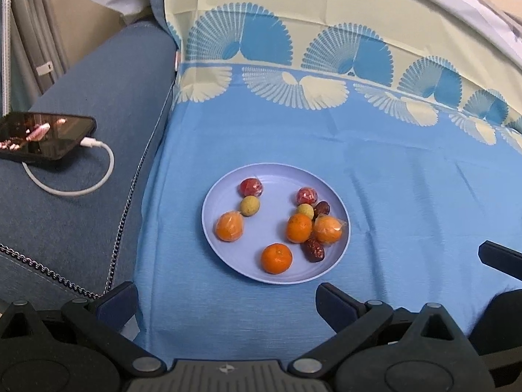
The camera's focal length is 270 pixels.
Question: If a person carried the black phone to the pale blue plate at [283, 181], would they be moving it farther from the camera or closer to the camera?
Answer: farther

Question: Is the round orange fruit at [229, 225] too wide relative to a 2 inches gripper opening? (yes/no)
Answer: no

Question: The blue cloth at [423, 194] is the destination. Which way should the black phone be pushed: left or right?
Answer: right

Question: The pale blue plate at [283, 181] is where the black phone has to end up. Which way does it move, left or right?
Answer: right

